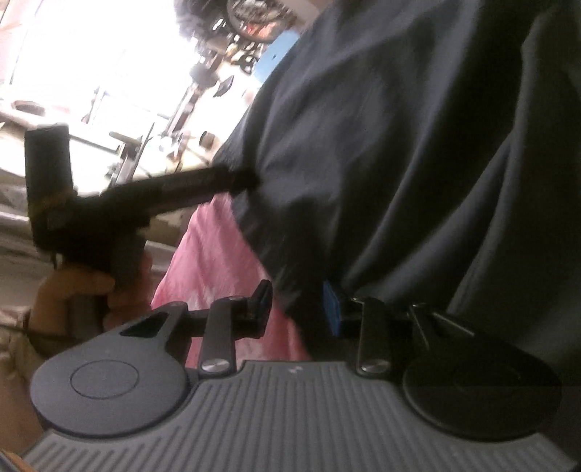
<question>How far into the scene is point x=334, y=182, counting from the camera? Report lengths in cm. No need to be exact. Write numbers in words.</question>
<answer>sixteen centimetres</answer>
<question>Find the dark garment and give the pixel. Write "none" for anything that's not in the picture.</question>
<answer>x=399, y=145</answer>
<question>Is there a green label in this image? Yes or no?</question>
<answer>no</answer>
